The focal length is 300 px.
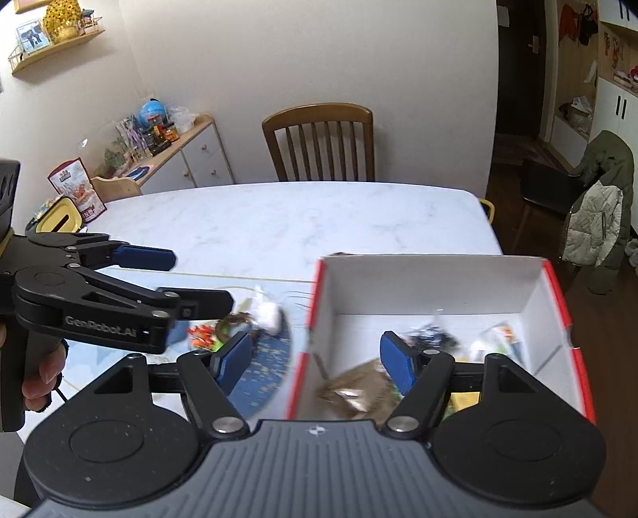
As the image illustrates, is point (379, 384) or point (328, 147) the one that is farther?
point (328, 147)

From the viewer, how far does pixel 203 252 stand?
0.57 m

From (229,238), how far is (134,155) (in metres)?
0.88

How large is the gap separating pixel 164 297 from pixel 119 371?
0.215 ft

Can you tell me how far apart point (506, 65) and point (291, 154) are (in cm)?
232.1

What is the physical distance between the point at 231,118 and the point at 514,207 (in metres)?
1.79

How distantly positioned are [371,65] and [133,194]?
101.6 cm

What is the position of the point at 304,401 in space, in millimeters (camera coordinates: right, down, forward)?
(-11, 122, 250)

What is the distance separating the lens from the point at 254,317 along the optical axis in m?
0.42

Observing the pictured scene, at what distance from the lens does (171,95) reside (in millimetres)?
1175

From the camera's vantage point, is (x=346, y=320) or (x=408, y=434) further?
(x=346, y=320)

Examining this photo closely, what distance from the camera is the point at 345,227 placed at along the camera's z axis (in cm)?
54.7

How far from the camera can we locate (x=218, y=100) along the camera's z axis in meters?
1.18

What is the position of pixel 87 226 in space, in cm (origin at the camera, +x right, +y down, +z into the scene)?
(-78.5, -13.4, 79.6)

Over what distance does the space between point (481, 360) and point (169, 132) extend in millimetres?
1343

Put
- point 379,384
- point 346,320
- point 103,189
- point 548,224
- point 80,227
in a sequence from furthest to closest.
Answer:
point 548,224, point 103,189, point 80,227, point 346,320, point 379,384

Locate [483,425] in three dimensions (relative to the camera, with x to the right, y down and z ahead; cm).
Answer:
(3.6, 3.4, 5.0)

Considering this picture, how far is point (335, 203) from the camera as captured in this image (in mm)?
607

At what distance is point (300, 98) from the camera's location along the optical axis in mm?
1134

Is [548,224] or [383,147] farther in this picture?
[548,224]

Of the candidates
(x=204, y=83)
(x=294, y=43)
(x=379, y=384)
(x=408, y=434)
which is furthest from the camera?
(x=204, y=83)

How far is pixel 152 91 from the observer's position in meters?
1.16

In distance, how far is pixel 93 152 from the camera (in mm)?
888
